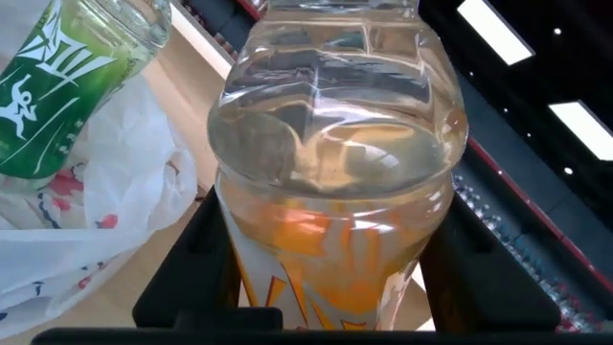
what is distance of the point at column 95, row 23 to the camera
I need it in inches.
Roughly 8.3 in from the viewpoint.
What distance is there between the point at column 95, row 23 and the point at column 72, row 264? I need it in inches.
They're about 6.3 in apart.
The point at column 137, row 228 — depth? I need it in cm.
That's 26.3 cm.
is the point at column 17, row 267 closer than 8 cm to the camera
No.
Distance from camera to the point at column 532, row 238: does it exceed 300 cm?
No.
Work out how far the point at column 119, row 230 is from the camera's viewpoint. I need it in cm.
23.6 cm, roughly.
